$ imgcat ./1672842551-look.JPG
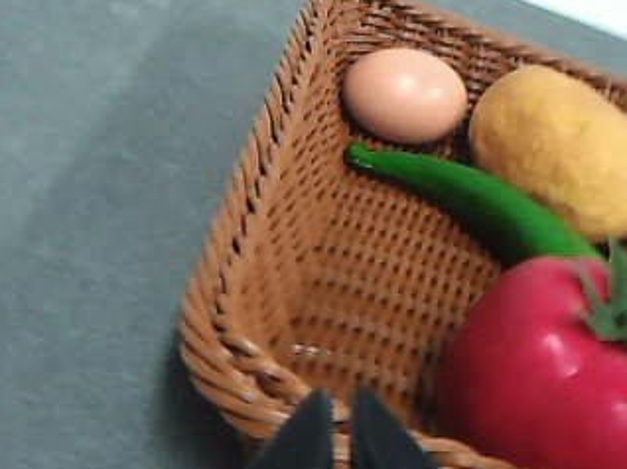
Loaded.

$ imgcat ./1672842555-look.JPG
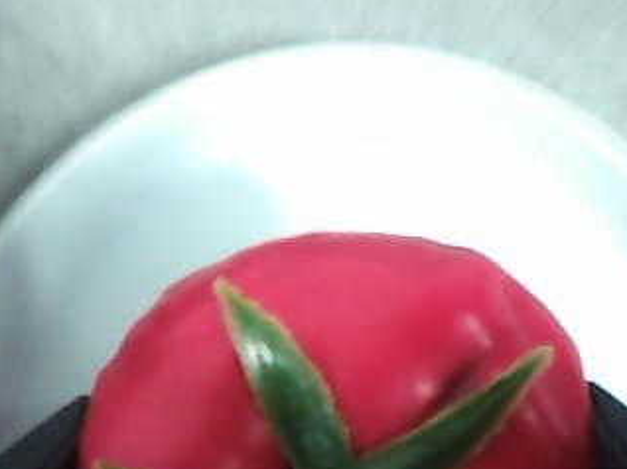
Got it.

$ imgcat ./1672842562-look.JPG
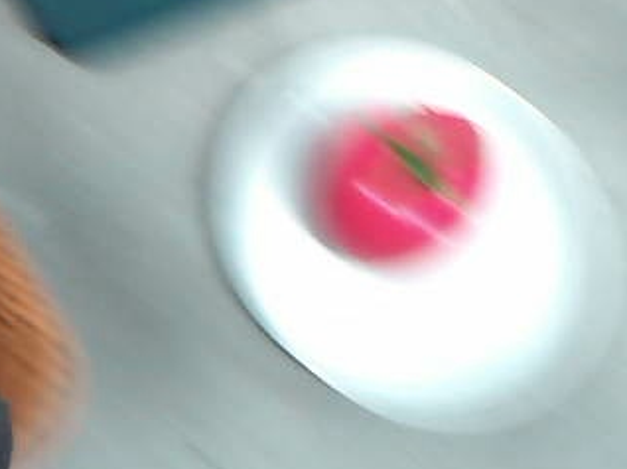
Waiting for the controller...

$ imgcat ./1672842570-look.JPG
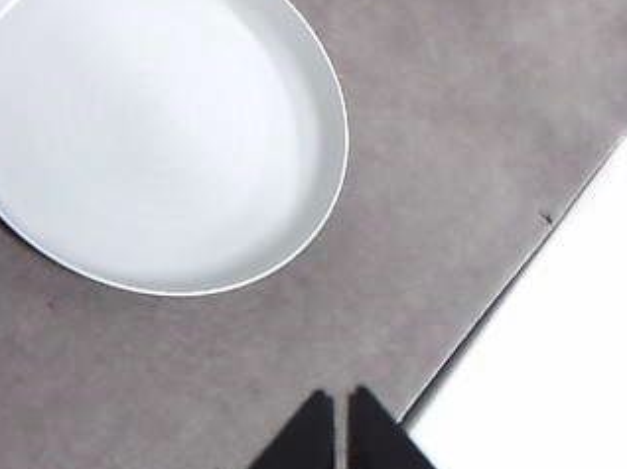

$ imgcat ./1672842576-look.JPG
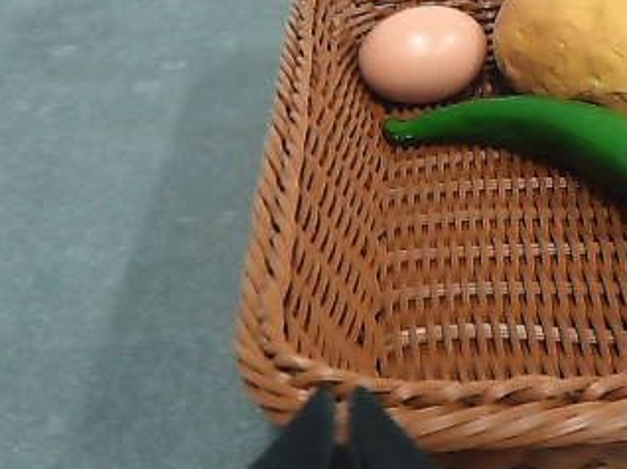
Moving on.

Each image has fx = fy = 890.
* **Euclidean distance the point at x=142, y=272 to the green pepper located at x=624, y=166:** 18.1 centimetres
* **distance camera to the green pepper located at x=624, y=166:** 31.3 centimetres
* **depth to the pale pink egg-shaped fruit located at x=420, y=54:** 38.8 centimetres
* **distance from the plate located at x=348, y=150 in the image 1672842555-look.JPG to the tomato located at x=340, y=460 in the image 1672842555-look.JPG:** 12.1 centimetres
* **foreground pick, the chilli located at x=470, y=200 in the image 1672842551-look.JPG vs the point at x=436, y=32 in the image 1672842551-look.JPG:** the chilli located at x=470, y=200 in the image 1672842551-look.JPG
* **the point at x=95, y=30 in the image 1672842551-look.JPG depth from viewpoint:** 43.1 centimetres
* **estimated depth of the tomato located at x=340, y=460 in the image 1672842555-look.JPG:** 10.5 centimetres
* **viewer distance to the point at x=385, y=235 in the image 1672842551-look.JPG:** 36.1 centimetres
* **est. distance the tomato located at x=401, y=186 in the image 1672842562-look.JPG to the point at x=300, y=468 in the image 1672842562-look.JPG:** 12.6 centimetres
